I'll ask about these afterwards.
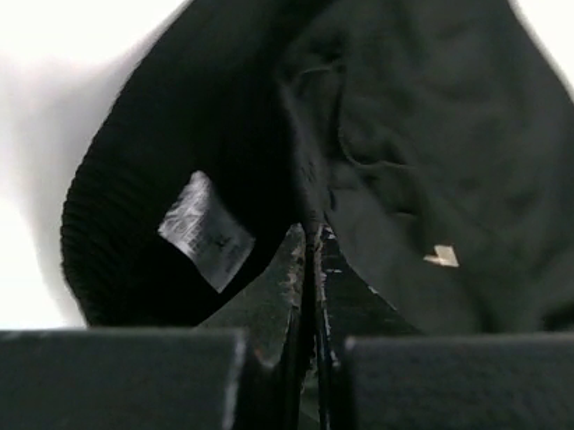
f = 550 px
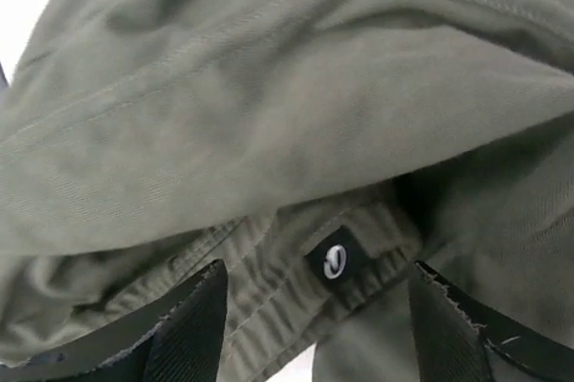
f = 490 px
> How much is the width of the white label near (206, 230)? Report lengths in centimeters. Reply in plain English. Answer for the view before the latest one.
3.0 centimetres or so.
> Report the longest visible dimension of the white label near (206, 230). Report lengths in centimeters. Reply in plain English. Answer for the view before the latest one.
It's 4.7 centimetres long.
